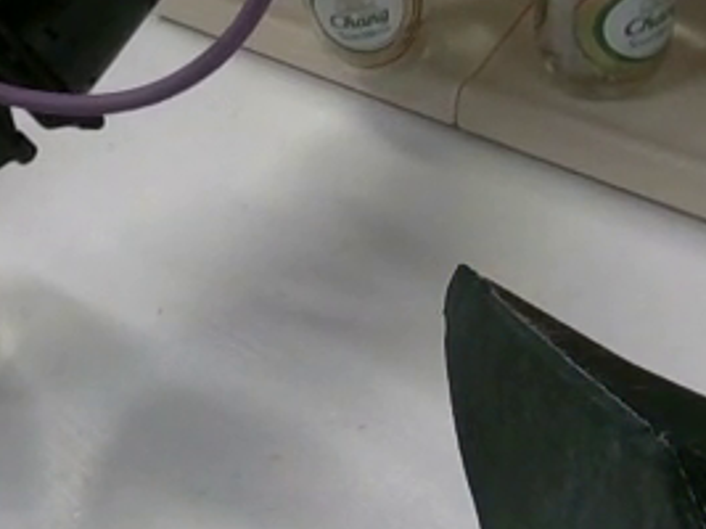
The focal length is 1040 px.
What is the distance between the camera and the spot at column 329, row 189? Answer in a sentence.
Its depth is about 57.0 centimetres.
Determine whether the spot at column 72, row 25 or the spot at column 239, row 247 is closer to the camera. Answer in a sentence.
The spot at column 72, row 25 is closer.
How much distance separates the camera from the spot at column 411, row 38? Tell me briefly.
58.4 centimetres from the camera.
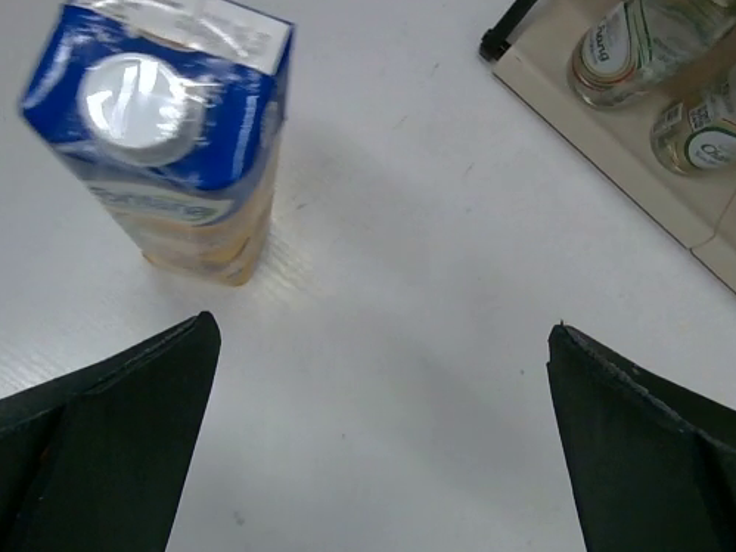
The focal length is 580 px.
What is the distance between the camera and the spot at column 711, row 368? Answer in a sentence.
Its depth is about 46.8 centimetres.
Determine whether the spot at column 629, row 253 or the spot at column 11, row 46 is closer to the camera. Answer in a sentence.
The spot at column 11, row 46 is closer.
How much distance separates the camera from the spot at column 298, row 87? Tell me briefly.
42.9 centimetres from the camera.
